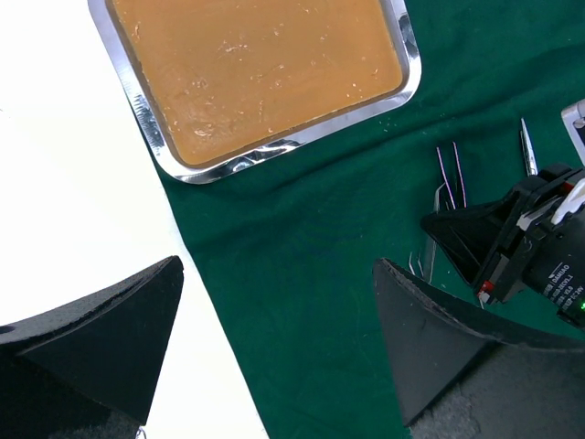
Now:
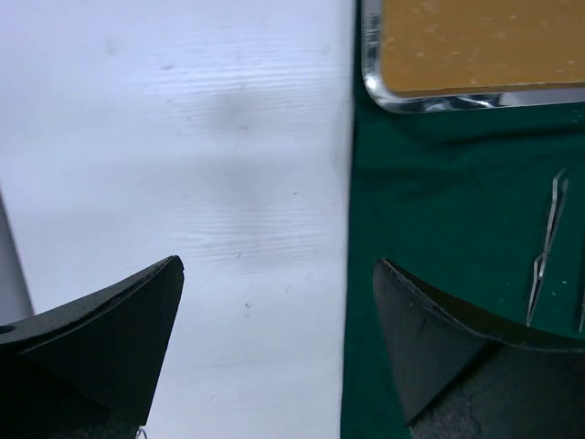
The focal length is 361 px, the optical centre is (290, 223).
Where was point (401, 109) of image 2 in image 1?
[209, 177]
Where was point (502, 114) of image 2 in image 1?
[310, 149]
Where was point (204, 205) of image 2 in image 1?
hidden
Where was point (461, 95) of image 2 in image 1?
[260, 147]
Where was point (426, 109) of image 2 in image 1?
[233, 170]
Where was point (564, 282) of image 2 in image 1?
[448, 272]
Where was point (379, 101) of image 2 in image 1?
[184, 178]
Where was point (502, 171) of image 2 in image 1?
[333, 197]
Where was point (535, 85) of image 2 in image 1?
[330, 114]
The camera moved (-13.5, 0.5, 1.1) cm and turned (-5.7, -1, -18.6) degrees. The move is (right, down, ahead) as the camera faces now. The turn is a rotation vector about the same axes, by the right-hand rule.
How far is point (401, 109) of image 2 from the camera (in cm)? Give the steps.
In image 1: (209, 177)
Lens distortion: small
Without the rotation = (209, 177) rotated by (5.7, 1, 18.6) degrees = (239, 118)
Shift in x = 239 - 401 = -162 px
Pixels from centre = 239 - 290 = -51 px
Depth = (focal length * move right - pixels from centre * move ahead) / shift = (361 * (-13.5) - (-51) * 1.1) / (-162) = (-4873.5 - (-56.1)) / (-162) = -4817.4 / (-162) = 29.7 cm
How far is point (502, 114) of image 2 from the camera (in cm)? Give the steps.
In image 1: (310, 149)
Lens distortion: small
Without the rotation = (310, 149) rotated by (5.7, 1, 18.6) degrees = (346, 123)
Shift in x = 346 - 502 = -156 px
Pixels from centre = 346 - 290 = 56 px
Depth = (focal length * move right - pixels from centre * move ahead) / shift = (361 * (-13.5) - 56 * 1.1) / (-156) = (-4873.5 - 61.6) / (-156) = -4935.1 / (-156) = 31.6 cm
